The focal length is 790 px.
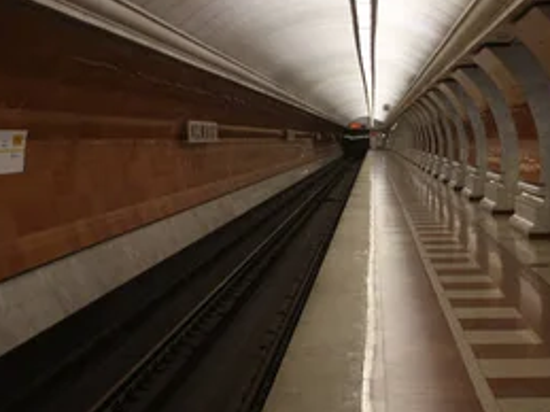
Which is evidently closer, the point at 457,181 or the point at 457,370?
the point at 457,370

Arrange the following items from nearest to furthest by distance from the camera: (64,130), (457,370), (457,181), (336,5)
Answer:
(457,370) → (64,130) → (336,5) → (457,181)

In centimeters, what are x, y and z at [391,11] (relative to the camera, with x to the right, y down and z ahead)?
(200, -333, 1317)

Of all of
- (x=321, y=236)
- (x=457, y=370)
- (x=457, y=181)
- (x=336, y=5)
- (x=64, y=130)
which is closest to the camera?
(x=457, y=370)

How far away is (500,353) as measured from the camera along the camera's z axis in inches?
250

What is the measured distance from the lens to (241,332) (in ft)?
28.6

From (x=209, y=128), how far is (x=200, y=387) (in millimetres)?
8235

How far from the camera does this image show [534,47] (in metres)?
10.3

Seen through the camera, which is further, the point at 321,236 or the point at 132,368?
the point at 321,236

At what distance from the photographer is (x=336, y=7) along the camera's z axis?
13.0 metres

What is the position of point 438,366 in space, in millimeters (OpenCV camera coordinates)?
(1268, 1236, 6062)

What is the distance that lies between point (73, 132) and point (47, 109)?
851 mm

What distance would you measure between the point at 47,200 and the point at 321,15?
717 centimetres

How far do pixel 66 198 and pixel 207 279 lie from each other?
4.03 metres

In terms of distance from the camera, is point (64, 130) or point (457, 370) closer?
point (457, 370)

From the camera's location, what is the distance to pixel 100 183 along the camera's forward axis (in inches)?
380

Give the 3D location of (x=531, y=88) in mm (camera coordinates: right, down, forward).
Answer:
(4337, -1987, 12816)

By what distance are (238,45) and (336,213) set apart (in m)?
7.19

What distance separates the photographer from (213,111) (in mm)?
14952

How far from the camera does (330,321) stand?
25.6 ft

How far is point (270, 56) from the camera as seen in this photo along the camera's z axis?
16637 mm

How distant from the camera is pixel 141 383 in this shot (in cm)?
691

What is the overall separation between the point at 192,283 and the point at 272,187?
43.4 feet
